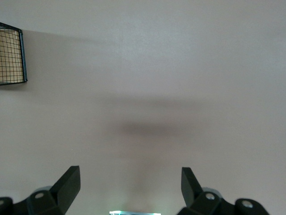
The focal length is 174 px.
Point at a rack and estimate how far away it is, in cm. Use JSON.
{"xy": [11, 56], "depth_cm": 50.8}
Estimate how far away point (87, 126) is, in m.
0.581
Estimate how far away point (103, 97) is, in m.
0.558
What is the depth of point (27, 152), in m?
0.607
